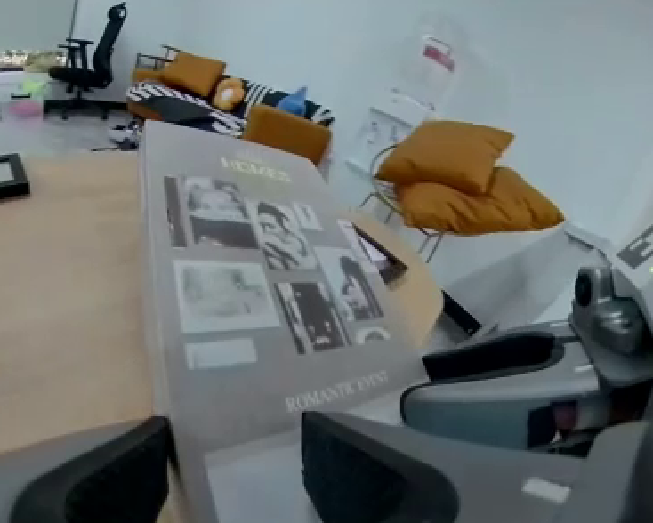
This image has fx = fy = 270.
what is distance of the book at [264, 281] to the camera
It's 0.125 m away.
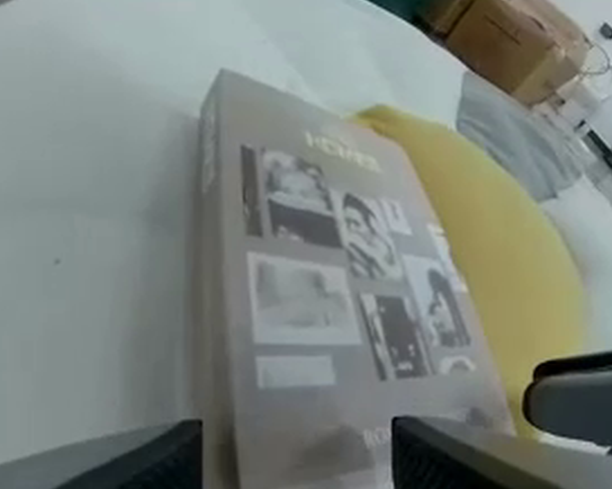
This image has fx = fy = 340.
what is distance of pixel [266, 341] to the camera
It's 0.117 m away.
